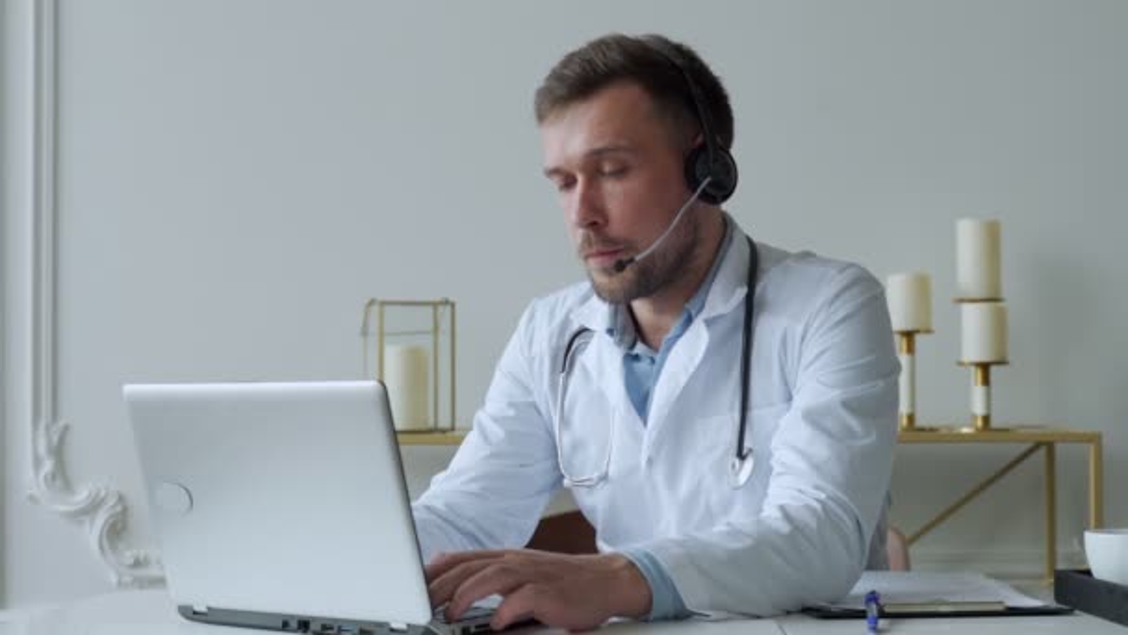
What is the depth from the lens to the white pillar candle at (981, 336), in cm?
283.8
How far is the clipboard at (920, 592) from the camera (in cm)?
139.8
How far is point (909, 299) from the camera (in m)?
2.848
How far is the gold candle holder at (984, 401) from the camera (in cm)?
287.1
